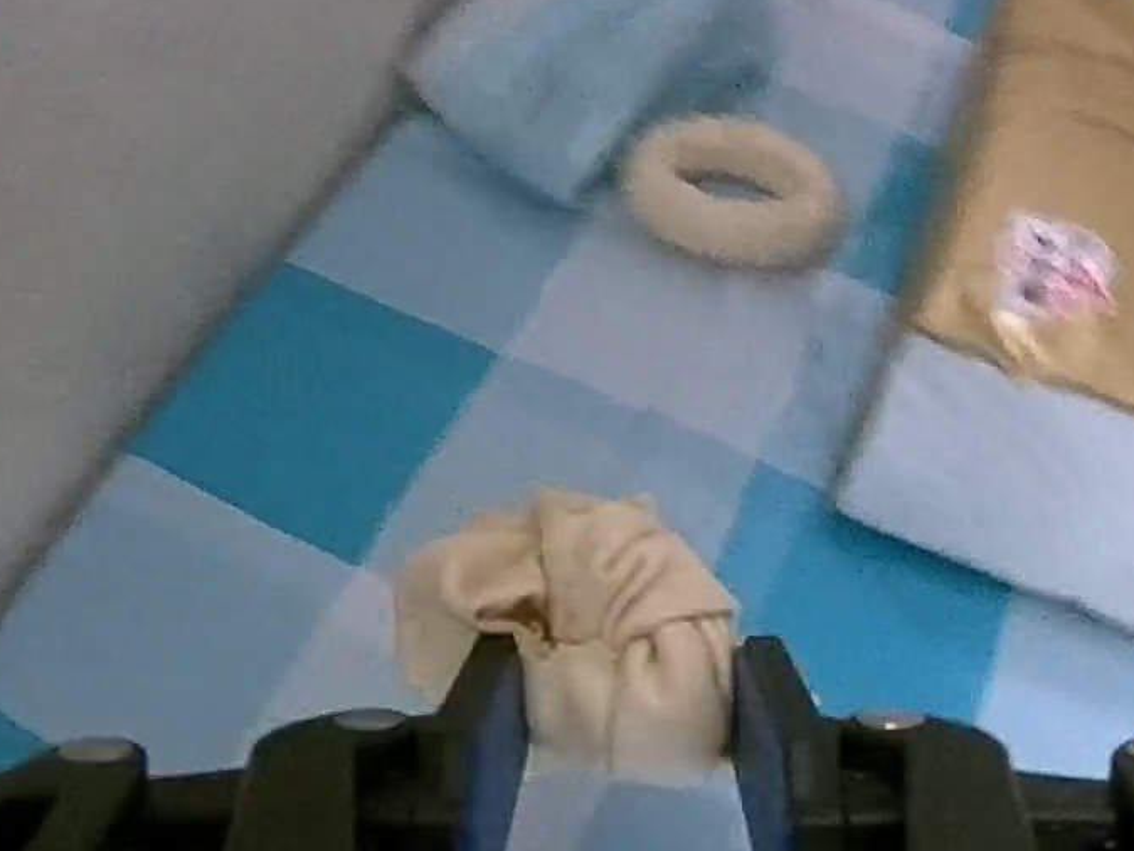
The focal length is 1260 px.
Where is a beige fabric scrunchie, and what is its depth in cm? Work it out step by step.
Position in the image: (793, 219)
Edge pixels: (629, 157), (841, 227)
Span in the image = sqrt((841 - 629)^2 + (227 - 157)^2) = 223 px
True span ≈ 5.0 cm
Depth = focal length * true span / span in the image = 1260 * 5.0 / 223 = 28.3 cm
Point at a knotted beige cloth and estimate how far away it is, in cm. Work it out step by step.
Position in the image: (614, 614)
Edge pixels: (553, 751), (576, 494)
Span in the image = sqrt((576 - 553)^2 + (751 - 494)^2) = 258 px
True span ≈ 3.3 cm
Depth = focal length * true span / span in the image = 1260 * 3.3 / 258 = 16.1 cm
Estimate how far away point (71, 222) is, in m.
0.190
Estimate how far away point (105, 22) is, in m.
0.176
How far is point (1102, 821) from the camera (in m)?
0.090
